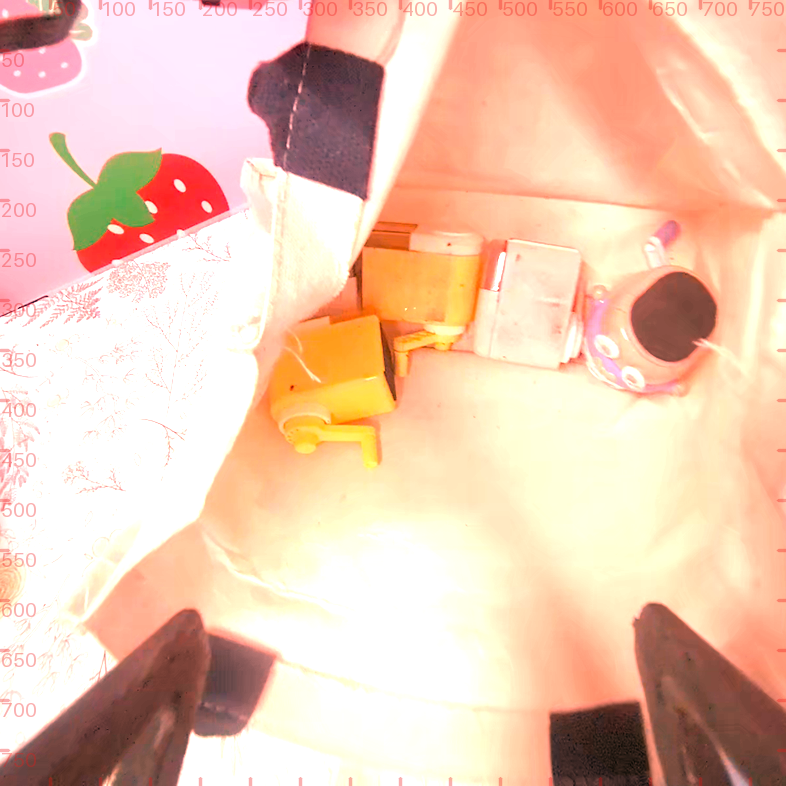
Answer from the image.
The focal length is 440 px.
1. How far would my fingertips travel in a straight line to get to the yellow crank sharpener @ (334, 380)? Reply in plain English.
Straight-line range from the fingertips to the yellow crank sharpener @ (334, 380): 0.206 meters.
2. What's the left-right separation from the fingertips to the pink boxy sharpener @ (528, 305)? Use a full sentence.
The side-to-side move that centers the gripper on the pink boxy sharpener @ (528, 305) is 0.069 meters to the right.
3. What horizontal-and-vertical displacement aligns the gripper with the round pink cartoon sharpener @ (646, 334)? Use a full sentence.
You point straight at the round pink cartoon sharpener @ (646, 334) after moving 0.127 meters to the right and 0.002 meters up.
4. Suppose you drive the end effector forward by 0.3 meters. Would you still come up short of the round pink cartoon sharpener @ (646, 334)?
No
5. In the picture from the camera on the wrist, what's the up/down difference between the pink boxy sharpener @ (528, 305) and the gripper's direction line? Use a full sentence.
Viewed through the wrist-mounted camera, the pink boxy sharpener @ (528, 305) is displaced vertically from the gripper's boresight by 0.004 meters up.
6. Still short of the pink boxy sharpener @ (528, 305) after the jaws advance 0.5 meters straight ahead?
No
